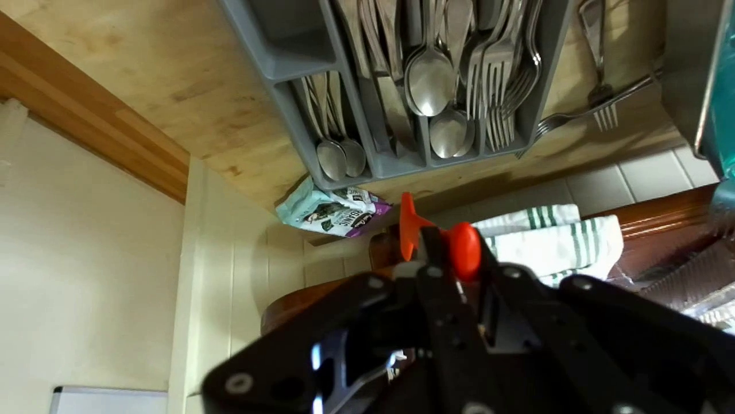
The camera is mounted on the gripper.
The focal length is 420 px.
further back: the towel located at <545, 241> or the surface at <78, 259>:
surface at <78, 259>
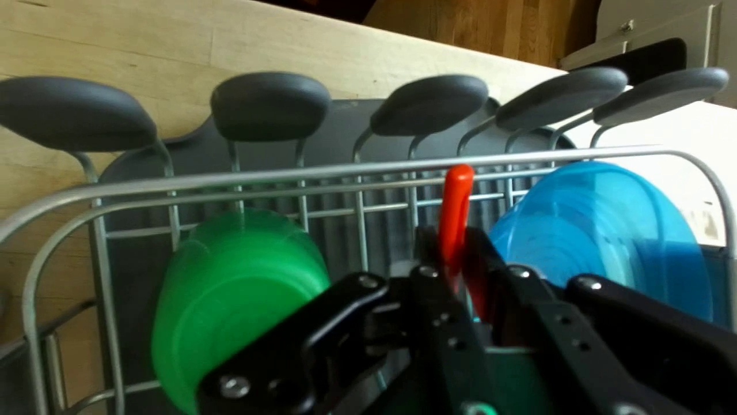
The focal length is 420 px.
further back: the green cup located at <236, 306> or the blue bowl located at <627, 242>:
blue bowl
